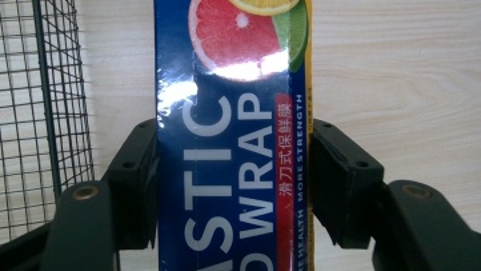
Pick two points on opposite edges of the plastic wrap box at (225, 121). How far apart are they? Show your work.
Actual span ~ 4.0 cm
Edges: (156, 122), (312, 120)
Span in the image = sqrt((312 - 156)**2 + (122 - 120)**2) = 156 px
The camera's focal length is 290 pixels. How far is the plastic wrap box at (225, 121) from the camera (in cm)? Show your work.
Depth = focal length * actual span / span in the image = 290 * 4.0 / 156 = 7.4 cm
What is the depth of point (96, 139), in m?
0.227
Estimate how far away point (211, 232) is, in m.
0.071
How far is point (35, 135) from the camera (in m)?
0.220
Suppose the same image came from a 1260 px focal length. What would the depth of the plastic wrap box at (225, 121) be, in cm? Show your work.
Depth = focal length * actual span / span in the image = 1260 * 4.0 / 156 = 32.3 cm
